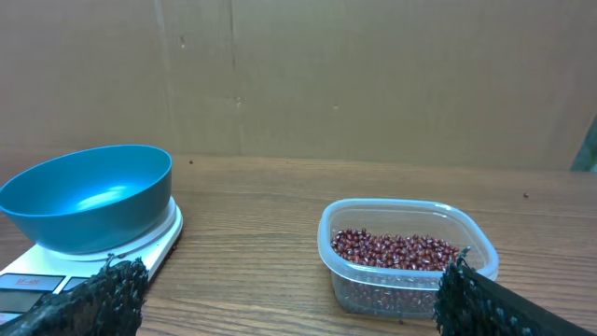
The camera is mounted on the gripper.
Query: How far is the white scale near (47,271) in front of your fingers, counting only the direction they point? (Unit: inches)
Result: About 6.5 inches.
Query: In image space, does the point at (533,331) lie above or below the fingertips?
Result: Below.
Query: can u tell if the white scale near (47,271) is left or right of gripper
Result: Left.
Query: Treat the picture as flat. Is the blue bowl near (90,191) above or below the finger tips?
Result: Above.
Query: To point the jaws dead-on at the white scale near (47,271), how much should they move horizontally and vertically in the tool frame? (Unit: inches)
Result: 10.3 inches left, then 6.2 inches down.
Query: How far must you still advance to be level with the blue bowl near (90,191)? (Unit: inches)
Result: About 10.8 inches.
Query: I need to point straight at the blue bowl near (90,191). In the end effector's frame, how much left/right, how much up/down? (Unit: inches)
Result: 10.8 inches left, then 4.9 inches down.
